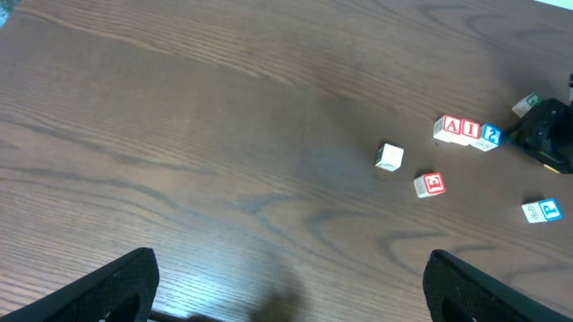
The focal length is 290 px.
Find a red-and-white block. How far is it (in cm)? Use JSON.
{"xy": [457, 130], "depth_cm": 46.1}
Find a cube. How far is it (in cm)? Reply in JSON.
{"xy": [428, 183], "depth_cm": 43.2}
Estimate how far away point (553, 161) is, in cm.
38.1
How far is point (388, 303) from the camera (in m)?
0.41
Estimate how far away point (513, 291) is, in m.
0.07
